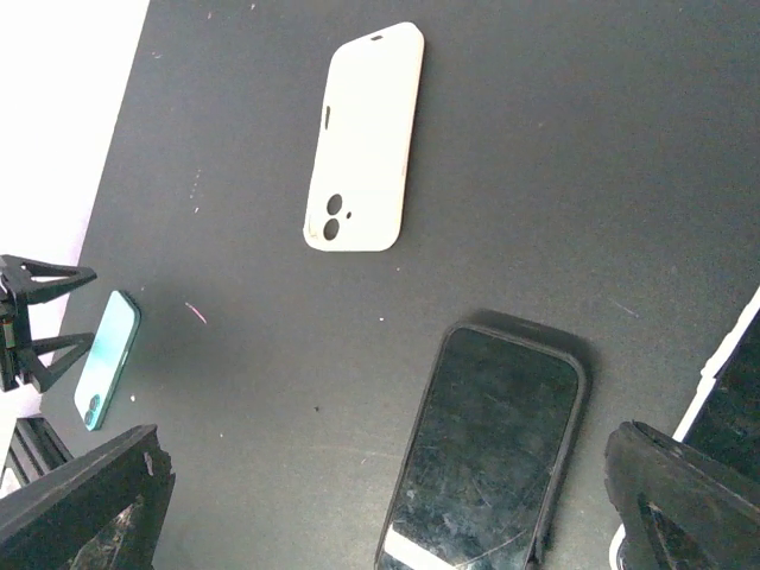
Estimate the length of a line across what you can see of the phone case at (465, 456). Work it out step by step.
Actual size ~ 7.8 cm
Endpoints: (409, 441), (561, 483)
Size in pixels = sqrt((561 - 409)**2 + (483 - 441)**2) = 158 px
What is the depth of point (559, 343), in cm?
21.9
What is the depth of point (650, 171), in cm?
20.7
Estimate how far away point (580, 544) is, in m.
0.199
